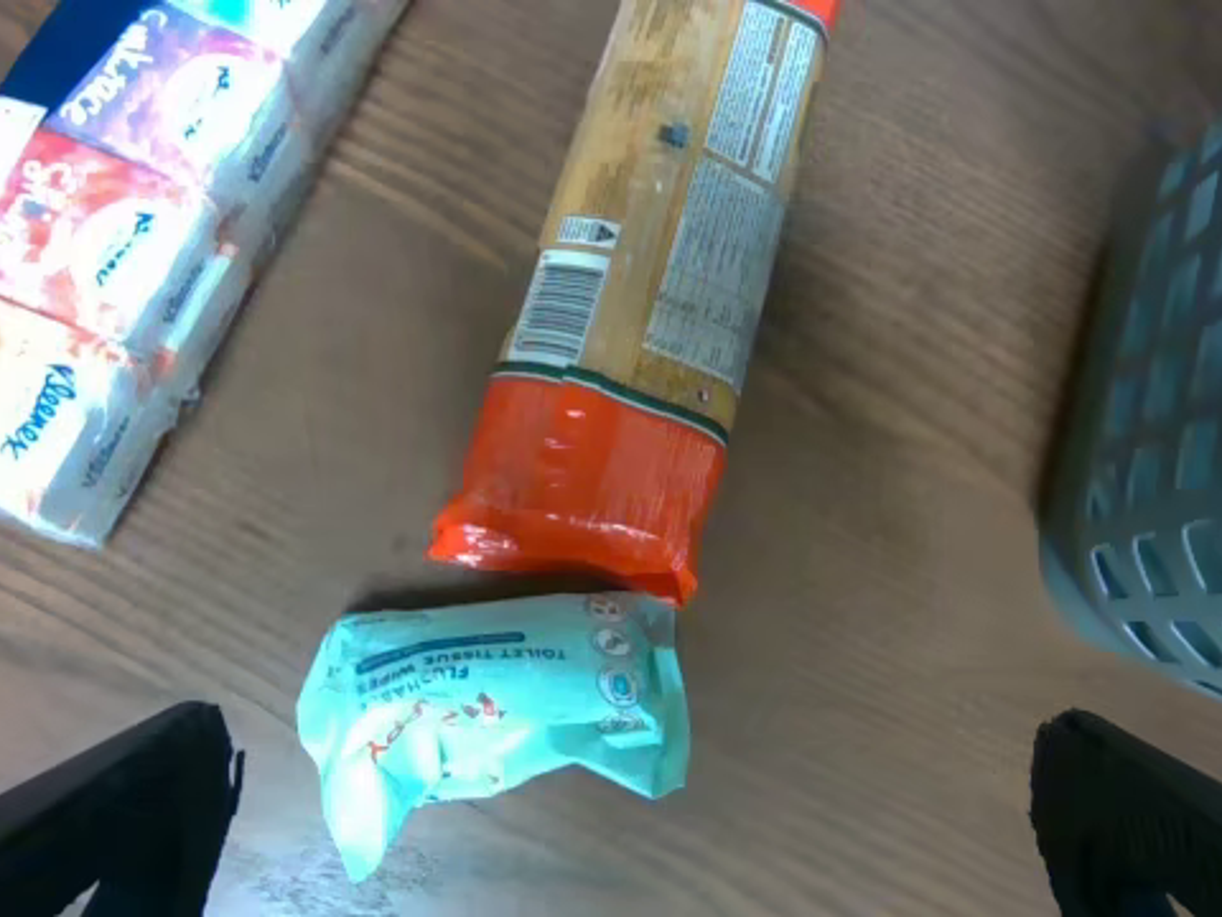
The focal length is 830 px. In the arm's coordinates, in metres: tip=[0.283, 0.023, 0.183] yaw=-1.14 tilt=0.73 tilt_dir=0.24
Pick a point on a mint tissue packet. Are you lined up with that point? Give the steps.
Mint tissue packet: pixel (500, 719)
Spot straight below the gripper: (538, 710)
Gap right in the image ~ -0.010 m
Gap up in the image ~ -0.003 m
Image right, in the arm's axes = (cos(yaw), sin(yaw)) = (cos(-1.14), sin(-1.14)) = (0.418, -0.909)
Image up, in the arm's axes = (-sin(yaw), cos(yaw)) = (0.909, 0.418)
Move = gap right * image right + gap up * image up = -0.010 * (0.418, -0.909) + (-0.003) * (0.909, 0.418) = (-0.007, 0.008) m
Target = tip + move = (0.283, 0.023) + (-0.007, 0.008) = (0.276, 0.031) m
Distance to move = sqrt((-0.007)**2 + 0.008**2) = 0.011 m
Lined up (within 0.02 m)? 0.011 < 0.02, so yes
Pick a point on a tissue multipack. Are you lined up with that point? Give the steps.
Tissue multipack: pixel (67, 255)
Spot straight below the gripper: (538, 710)
Gap right in the image ~ -0.142 m
Gap up in the image ~ 0.125 m
Image right, in the arm's axes = (cos(yaw), sin(yaw)) = (cos(-1.14), sin(-1.14)) = (0.418, -0.909)
Image up, in the arm's axes = (-sin(yaw), cos(yaw)) = (0.909, 0.418)
Move = gap right * image right + gap up * image up = -0.142 * (0.418, -0.909) + 0.125 * (0.909, 0.418) = (0.054, 0.181) m
Target = tip + move = (0.283, 0.023) + (0.054, 0.181) = (0.337, 0.204) m
Distance to move = sqrt(0.054**2 + 0.181**2) = 0.189 m
Lined up (within 0.02 m)? 0.189 >= 0.02, so no
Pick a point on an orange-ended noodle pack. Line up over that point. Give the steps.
Orange-ended noodle pack: pixel (665, 255)
Spot straight below the gripper: (538, 710)
Gap right in the image ~ 0.040 m
Gap up in the image ~ 0.154 m
Image right, in the arm's axes = (cos(yaw), sin(yaw)) = (cos(-1.14), sin(-1.14)) = (0.418, -0.909)
Image up, in the arm's axes = (-sin(yaw), cos(yaw)) = (0.909, 0.418)
Move = gap right * image right + gap up * image up = 0.040 * (0.418, -0.909) + 0.154 * (0.909, 0.418) = (0.157, 0.028) m
Target = tip + move = (0.283, 0.023) + (0.157, 0.028) = (0.440, 0.051) m
Distance to move = sqrt(0.157**2 + 0.028**2) = 0.159 m
Lined up to begin with (within 0.02 m)? 0.159 >= 0.02, so no
